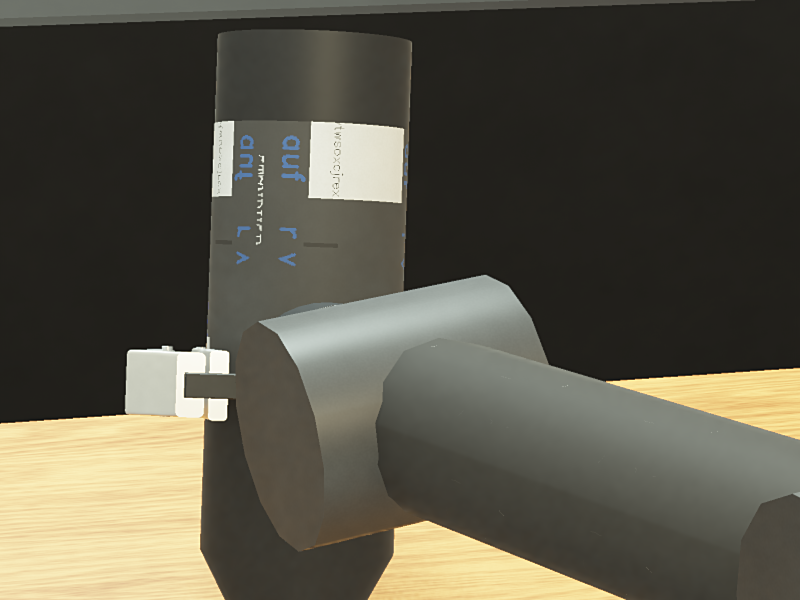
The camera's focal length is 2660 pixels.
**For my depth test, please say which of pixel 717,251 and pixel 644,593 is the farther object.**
pixel 717,251

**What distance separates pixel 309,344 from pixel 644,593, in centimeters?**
roughly 17.2 centimeters

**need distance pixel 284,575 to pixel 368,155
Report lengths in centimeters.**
roughly 18.8 centimeters

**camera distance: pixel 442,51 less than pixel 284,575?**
nope

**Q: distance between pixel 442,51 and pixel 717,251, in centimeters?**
roughly 31.3 centimeters

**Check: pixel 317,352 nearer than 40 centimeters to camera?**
nope

